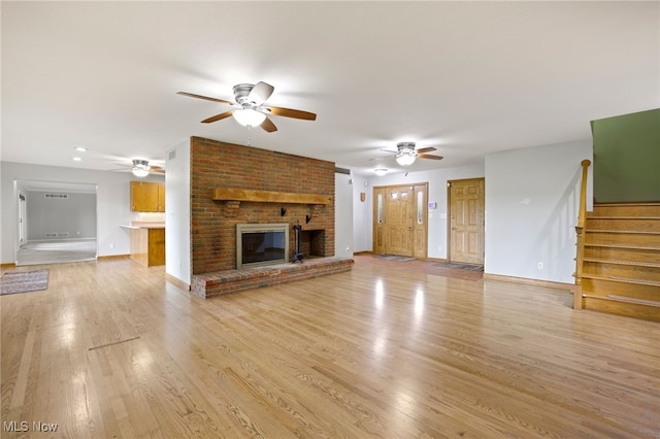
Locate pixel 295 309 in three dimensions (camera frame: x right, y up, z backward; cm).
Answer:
(-45, -116, -371)

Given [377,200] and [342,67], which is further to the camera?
[377,200]

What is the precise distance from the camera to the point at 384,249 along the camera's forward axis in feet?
29.6

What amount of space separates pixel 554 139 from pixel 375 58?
4067 millimetres

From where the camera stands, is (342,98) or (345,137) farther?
(345,137)

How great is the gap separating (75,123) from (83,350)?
2.94 metres

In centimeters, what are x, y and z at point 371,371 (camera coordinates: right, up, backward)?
(32, -118, -223)

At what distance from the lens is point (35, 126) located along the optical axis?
12.8 ft

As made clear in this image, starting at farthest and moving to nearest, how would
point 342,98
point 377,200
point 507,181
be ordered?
point 377,200 > point 507,181 > point 342,98

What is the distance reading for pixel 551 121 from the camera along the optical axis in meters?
3.74

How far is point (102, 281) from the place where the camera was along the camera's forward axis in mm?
5234

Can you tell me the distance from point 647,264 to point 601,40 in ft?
11.0

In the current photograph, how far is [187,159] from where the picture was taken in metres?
4.70

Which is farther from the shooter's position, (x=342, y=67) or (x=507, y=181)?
(x=507, y=181)

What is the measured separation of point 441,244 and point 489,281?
2382 mm

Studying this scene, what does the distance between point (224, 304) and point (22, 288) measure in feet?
11.9

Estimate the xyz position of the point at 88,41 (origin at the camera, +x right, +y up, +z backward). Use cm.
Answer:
(-169, 124, -201)

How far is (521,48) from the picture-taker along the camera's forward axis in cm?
211

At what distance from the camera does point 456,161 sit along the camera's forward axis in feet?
21.3

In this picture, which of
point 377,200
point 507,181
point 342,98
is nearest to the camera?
point 342,98

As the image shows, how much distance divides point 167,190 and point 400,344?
497 centimetres

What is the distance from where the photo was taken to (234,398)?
6.25 feet

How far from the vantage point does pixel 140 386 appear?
2027mm
